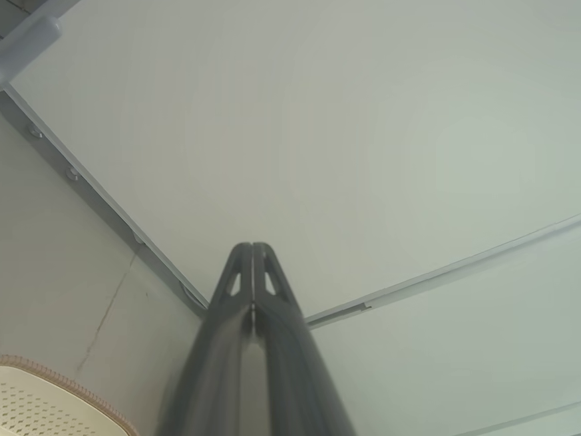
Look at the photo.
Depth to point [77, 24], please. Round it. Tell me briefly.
Estimated at 51 cm.
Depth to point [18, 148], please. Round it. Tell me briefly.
Estimated at 60 cm.
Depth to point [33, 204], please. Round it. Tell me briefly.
Estimated at 58 cm.
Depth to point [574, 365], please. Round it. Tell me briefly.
Estimated at 121 cm.
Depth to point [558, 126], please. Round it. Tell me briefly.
Estimated at 69 cm.
